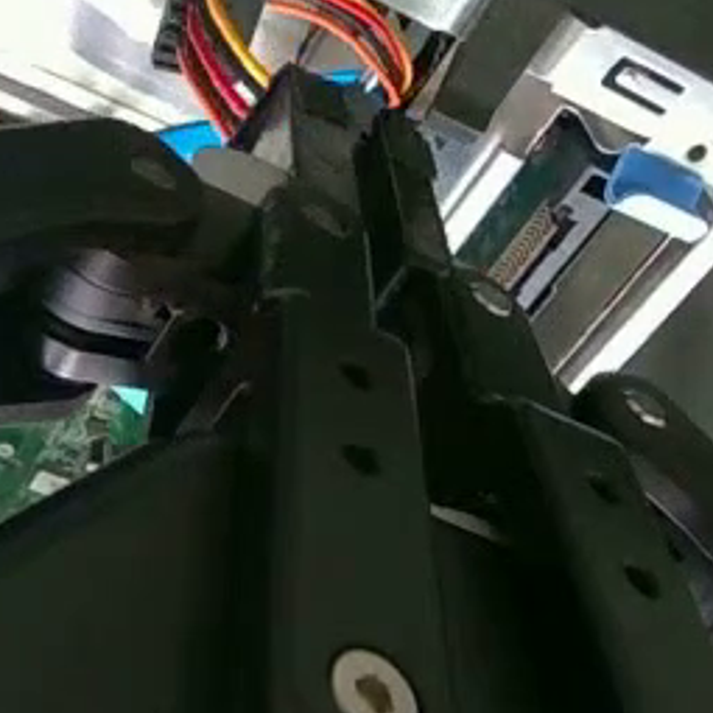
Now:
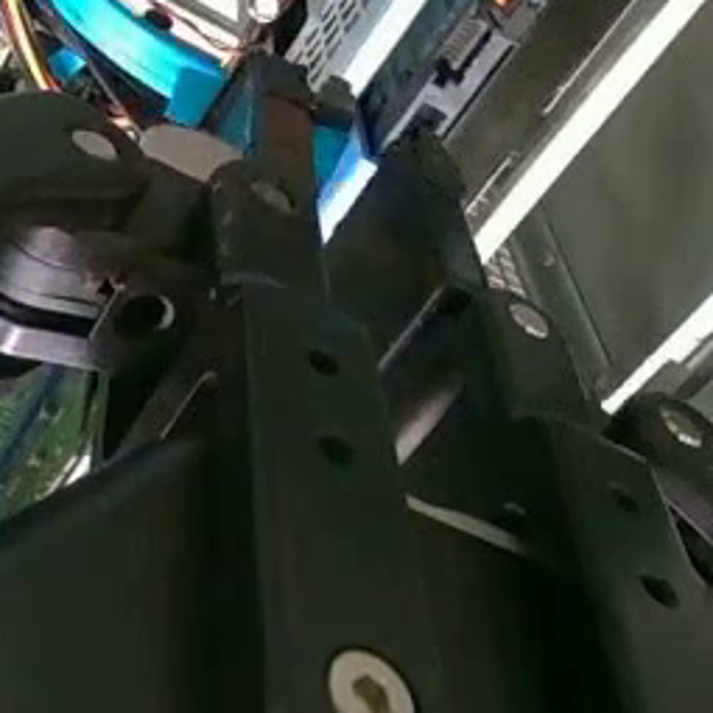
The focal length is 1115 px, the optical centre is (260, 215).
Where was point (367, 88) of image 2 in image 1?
hidden
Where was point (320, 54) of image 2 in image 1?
hidden
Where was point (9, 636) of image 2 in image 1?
on the gripper
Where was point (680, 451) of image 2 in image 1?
on the gripper
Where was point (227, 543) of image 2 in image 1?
on the gripper
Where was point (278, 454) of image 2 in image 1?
on the gripper
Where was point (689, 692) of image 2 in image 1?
on the gripper
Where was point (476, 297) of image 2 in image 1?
on the gripper
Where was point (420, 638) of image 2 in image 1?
on the gripper
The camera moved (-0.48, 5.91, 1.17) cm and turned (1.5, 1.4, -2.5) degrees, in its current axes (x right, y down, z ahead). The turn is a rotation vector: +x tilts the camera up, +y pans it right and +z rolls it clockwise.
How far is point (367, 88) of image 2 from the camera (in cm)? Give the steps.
In image 1: hidden, so can't triangulate
Depth by eye ≈ 20.9 cm
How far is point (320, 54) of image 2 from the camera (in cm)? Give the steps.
In image 1: hidden, so can't triangulate
Depth by eye ≈ 23.0 cm
